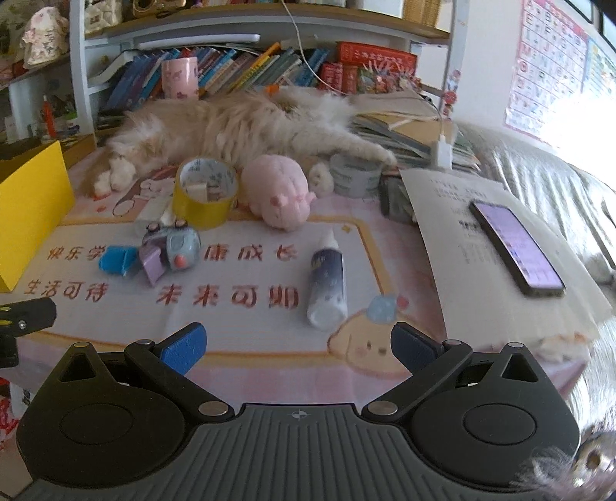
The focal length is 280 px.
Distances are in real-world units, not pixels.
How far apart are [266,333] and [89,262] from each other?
0.23 meters

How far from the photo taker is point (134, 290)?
0.25 meters

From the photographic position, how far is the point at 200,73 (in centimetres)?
57.6

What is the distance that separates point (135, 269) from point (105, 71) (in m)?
0.63

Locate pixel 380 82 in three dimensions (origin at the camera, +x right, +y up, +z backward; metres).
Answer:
(0.191, 0.400, -0.559)

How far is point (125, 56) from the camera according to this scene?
496 millimetres

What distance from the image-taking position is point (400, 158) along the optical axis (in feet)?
1.47

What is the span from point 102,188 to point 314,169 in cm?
34.5

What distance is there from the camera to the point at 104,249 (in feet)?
0.95

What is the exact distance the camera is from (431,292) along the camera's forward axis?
27.3 centimetres

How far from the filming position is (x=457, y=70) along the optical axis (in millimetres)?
491

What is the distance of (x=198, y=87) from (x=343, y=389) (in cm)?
67.8

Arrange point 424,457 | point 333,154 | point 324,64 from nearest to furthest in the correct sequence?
point 424,457 < point 333,154 < point 324,64

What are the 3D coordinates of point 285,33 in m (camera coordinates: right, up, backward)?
(-0.031, 0.574, -0.582)

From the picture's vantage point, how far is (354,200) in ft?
1.33

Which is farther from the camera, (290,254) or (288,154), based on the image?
(288,154)

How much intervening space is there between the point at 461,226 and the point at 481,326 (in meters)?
0.13

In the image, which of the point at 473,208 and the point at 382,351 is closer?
the point at 382,351

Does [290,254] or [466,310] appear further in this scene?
[290,254]

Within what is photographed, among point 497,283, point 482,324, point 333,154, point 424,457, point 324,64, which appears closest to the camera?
point 424,457

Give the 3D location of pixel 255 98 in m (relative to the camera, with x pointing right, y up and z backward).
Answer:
(-0.077, 0.288, -0.469)

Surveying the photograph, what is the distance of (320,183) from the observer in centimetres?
39.8

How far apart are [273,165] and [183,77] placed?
0.43 m
